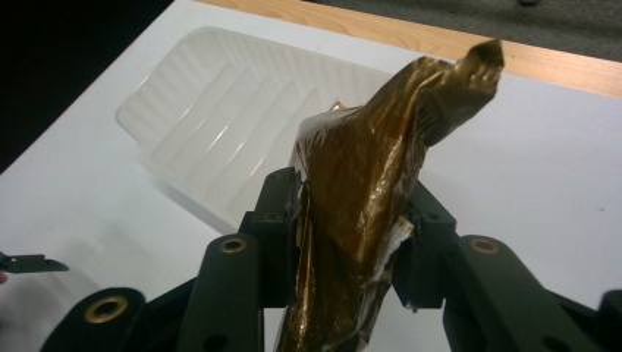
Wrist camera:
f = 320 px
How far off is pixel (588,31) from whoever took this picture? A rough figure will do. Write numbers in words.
one hundred three centimetres
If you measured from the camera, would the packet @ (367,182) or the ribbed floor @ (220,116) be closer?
the packet
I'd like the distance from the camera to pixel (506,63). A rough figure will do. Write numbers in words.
thirty-three centimetres
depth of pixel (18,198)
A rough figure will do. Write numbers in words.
forty centimetres
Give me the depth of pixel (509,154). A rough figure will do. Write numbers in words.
twenty-seven centimetres
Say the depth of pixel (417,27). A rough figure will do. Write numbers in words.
thirty-eight centimetres
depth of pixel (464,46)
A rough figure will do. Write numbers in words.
thirty-five centimetres
